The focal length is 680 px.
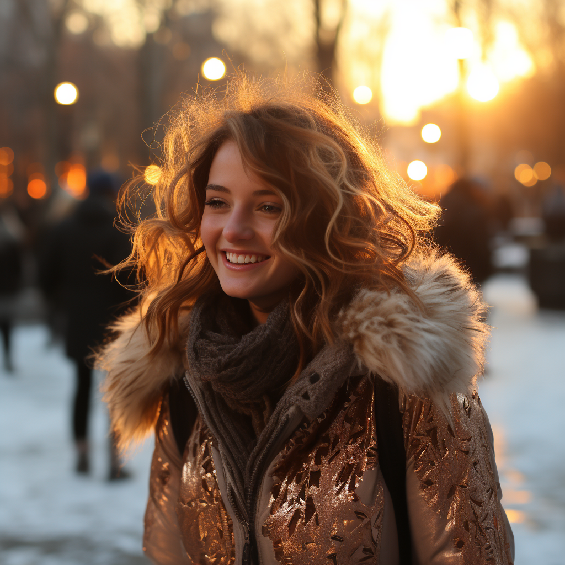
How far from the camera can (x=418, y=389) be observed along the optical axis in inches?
60.9

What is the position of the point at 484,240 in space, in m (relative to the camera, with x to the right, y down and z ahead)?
(2.23, -0.46, 7.52)

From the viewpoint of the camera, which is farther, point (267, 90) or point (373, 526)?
point (267, 90)

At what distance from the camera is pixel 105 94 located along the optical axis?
30.4m

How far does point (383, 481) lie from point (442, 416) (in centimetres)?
21

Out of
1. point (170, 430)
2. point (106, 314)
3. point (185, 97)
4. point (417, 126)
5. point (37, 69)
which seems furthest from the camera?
point (417, 126)

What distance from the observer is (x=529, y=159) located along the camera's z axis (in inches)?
2506

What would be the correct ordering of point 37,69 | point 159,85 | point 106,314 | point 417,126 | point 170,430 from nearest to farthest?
point 170,430, point 106,314, point 159,85, point 37,69, point 417,126

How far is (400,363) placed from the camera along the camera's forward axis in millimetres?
1558

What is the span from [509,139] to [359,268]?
46.9 m

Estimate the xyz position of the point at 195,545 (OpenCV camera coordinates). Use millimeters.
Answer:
(-244, 735, 1898)

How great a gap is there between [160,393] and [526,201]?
48.3 meters

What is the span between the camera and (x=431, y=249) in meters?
2.14

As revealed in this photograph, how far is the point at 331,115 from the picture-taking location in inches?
76.9

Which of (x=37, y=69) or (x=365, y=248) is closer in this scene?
(x=365, y=248)

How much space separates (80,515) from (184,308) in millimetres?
3169

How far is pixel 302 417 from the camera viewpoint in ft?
5.45

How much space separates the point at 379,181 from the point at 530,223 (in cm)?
3413

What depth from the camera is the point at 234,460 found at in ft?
5.79

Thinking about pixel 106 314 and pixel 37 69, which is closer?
pixel 106 314

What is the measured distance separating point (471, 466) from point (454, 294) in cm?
43

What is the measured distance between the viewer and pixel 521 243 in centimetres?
2422

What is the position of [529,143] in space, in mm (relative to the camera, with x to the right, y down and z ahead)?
(15640, -8825, 43031)
